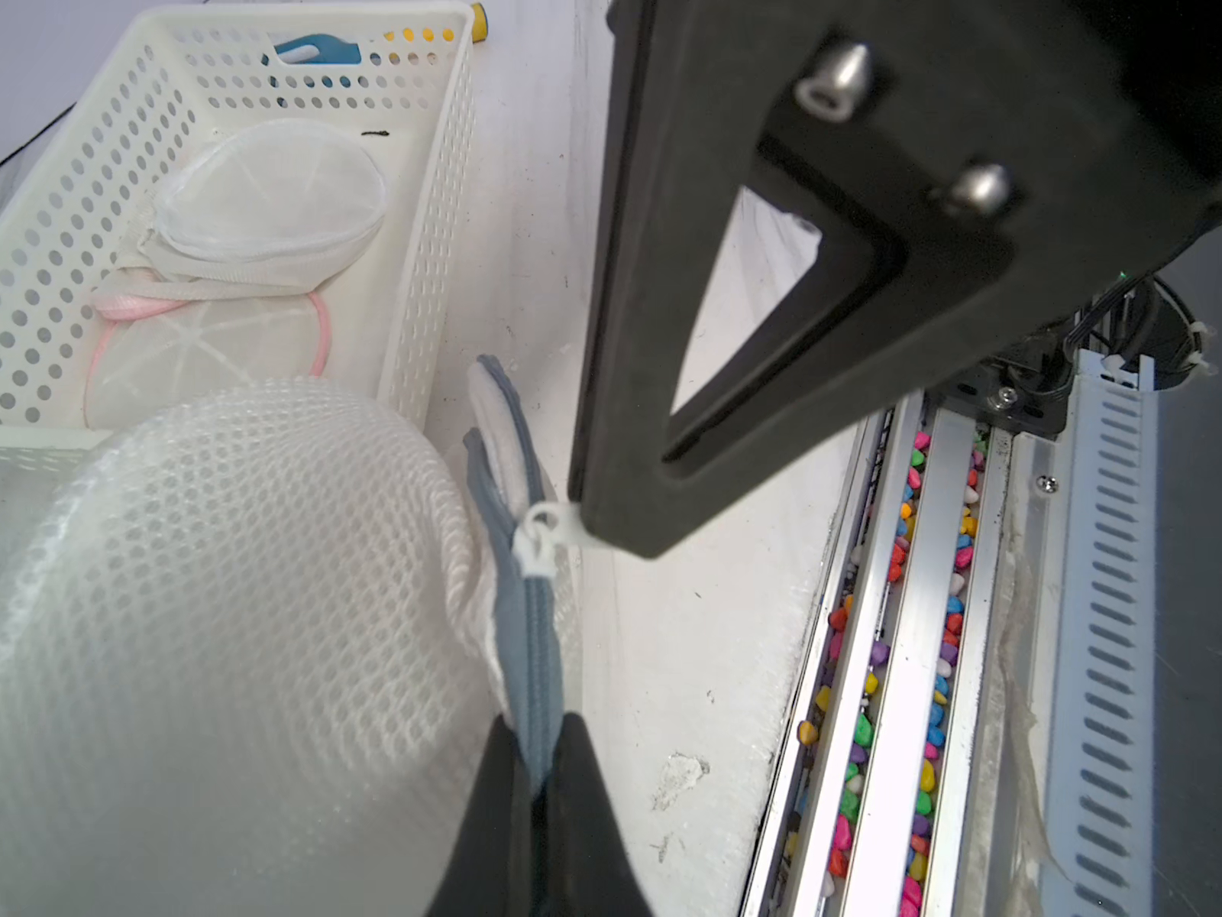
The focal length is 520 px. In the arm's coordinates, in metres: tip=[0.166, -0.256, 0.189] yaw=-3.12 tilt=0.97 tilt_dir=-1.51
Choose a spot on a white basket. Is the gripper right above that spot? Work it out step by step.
White basket: pixel (438, 238)
Going straight down, the gripper lands at: (571, 750)
Gap right in the picture: about -0.076 m
Gap up in the picture: about 0.269 m
Picture right, in the arm's axes = (cos(yaw), sin(yaw)) = (cos(-3.12), sin(-3.12)) = (-1.000, -0.022)
Picture up, in the arm's axes = (-sin(yaw), cos(yaw)) = (0.022, -1.000)
Move = gap right * picture right + gap up * picture up = -0.076 * (-1.000, -0.022) + 0.269 * (0.022, -1.000) = (0.082, -0.267) m
Target = tip + move = (0.166, -0.256) + (0.082, -0.267) = (0.248, -0.523) m
Distance to move = sqrt(0.082^2 + (-0.267)^2) = 0.279 m
Lined up (within 0.02 m)? 0.279 >= 0.02, so no
